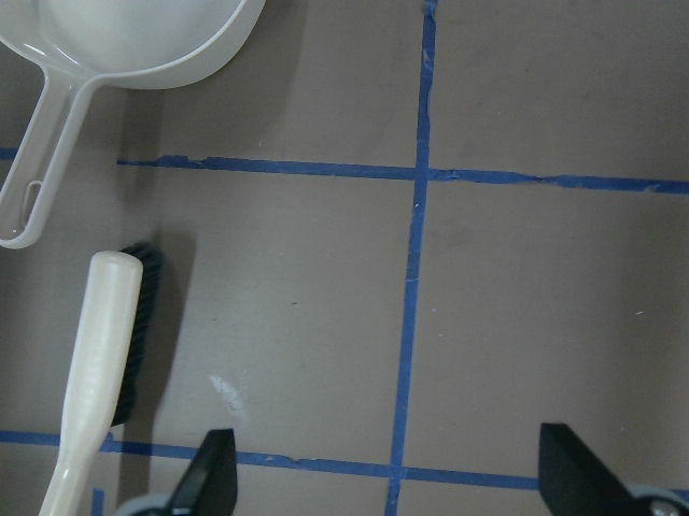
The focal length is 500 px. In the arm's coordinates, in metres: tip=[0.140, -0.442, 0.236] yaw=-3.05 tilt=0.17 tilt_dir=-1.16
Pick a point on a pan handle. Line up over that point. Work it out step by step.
Pan handle: pixel (29, 188)
Where the gripper would land: (379, 344)
Error right in the image ~ -0.234 m
Error up in the image ~ 0.118 m
Image right, in the arm's axes = (cos(yaw), sin(yaw)) = (cos(-3.05), sin(-3.05)) = (-0.996, -0.091)
Image up, in the arm's axes = (-sin(yaw), cos(yaw)) = (0.091, -0.996)
Move = error right * image right + error up * image up = -0.234 * (-0.996, -0.091) + 0.118 * (0.091, -0.996) = (0.244, -0.096) m
Goal = tip + move = (0.140, -0.442) + (0.244, -0.096) = (0.384, -0.538) m
Length of the move = sqrt(0.244**2 + (-0.096)**2) = 0.262 m
Lined up already (within 0.02 m)? 0.262 >= 0.02, so no
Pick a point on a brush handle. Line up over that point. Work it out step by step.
Brush handle: pixel (109, 311)
Where the gripper would land: (379, 344)
Error right in the image ~ -0.194 m
Error up in the image ~ 0.033 m
Image right, in the arm's axes = (cos(yaw), sin(yaw)) = (cos(-3.05), sin(-3.05)) = (-0.996, -0.091)
Image up, in the arm's axes = (-sin(yaw), cos(yaw)) = (0.091, -0.996)
Move = error right * image right + error up * image up = -0.194 * (-0.996, -0.091) + 0.033 * (0.091, -0.996) = (0.196, -0.015) m
Goal = tip + move = (0.140, -0.442) + (0.196, -0.015) = (0.336, -0.457) m
Length of the move = sqrt(0.196**2 + (-0.015)**2) = 0.197 m
Lined up already (within 0.02 m)? 0.197 >= 0.02, so no
